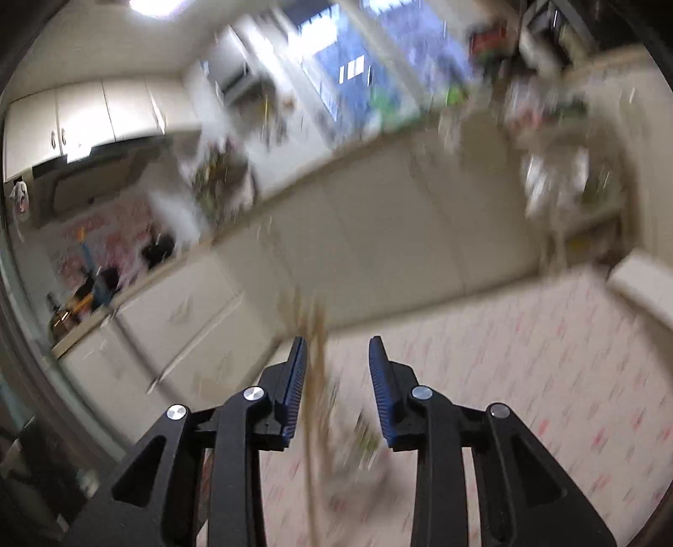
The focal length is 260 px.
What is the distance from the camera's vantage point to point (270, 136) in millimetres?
1461

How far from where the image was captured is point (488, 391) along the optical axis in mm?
227

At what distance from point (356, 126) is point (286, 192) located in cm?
72.8

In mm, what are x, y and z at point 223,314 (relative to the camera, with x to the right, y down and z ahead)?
(-610, 170, 1269)

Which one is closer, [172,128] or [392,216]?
[392,216]

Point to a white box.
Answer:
(644, 286)

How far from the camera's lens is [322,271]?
47.17 inches

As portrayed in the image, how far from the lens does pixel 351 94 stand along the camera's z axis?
1296 millimetres

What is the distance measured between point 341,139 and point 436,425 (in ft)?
5.40

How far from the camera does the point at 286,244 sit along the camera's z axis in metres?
1.18

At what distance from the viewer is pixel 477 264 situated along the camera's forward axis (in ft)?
3.09

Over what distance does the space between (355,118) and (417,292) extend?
1104 mm

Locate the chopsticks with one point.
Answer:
(316,379)

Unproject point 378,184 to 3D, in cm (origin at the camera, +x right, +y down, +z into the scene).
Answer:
(15.1, -36.8, 92.6)

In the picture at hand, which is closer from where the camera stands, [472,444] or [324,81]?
[472,444]

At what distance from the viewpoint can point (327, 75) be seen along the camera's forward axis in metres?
1.27

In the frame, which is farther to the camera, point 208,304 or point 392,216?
point 208,304

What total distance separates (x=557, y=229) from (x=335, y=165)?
0.82 metres

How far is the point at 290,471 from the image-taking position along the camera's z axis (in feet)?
0.81
